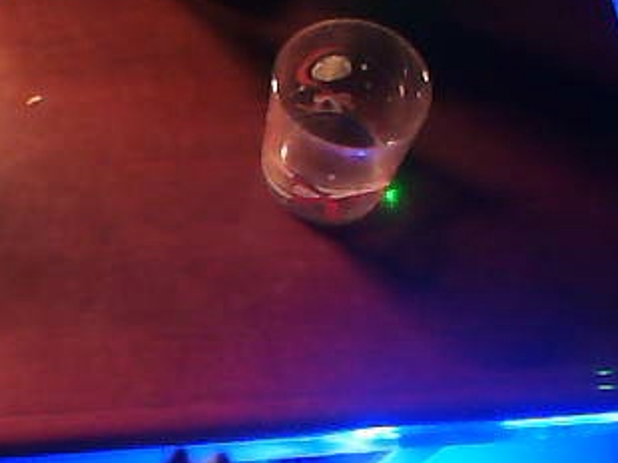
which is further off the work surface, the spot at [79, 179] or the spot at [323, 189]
It's the spot at [323, 189].

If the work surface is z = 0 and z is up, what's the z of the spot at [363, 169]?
It's 6.4 cm up.

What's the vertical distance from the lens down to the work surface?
It's 46.0 cm up.

